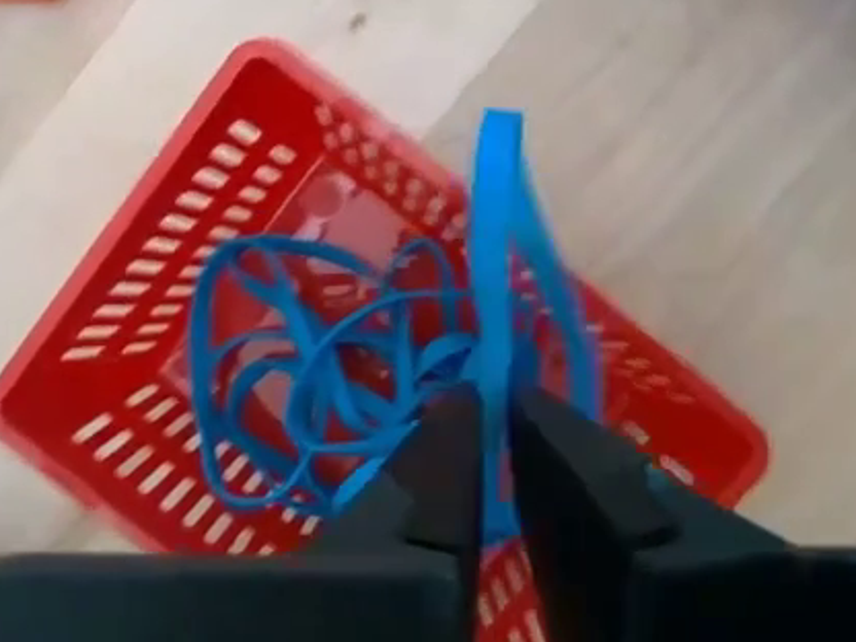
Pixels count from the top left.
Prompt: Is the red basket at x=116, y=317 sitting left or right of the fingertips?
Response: left

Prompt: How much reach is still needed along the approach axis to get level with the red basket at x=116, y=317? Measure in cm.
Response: 6.5 cm

